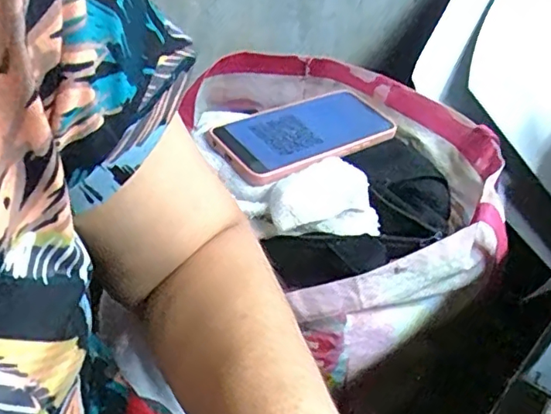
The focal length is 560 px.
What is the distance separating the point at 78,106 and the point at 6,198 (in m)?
0.047

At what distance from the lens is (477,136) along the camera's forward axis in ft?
1.746

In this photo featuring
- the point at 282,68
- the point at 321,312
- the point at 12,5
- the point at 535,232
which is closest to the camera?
the point at 12,5

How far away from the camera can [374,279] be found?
39.4cm

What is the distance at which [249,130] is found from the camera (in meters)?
0.489

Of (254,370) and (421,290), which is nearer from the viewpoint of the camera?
(254,370)

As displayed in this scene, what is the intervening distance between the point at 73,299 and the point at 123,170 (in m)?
0.063

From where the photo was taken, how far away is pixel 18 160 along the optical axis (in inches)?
8.67

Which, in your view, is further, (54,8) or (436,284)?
(436,284)

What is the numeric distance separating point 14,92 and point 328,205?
0.840 feet

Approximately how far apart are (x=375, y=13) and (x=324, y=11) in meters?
0.168

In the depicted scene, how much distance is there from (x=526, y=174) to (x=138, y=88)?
0.685 meters

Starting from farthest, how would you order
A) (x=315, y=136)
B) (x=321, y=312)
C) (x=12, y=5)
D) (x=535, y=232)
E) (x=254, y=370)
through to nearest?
(x=535, y=232), (x=315, y=136), (x=321, y=312), (x=254, y=370), (x=12, y=5)

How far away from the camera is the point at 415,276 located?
40.9 cm

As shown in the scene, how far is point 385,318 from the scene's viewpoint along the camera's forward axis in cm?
41.8

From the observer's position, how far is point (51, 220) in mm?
234

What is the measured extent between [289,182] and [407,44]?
0.622 m

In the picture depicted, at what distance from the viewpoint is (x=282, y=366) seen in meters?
0.243

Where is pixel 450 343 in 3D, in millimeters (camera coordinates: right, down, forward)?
(143, 111, 456)

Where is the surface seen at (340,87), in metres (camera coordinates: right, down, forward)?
(0.069, -0.126, 0.591)

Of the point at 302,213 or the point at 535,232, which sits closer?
the point at 302,213

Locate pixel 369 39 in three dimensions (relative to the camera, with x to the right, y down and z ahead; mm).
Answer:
(158, -281, 934)

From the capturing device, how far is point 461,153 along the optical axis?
0.540 meters
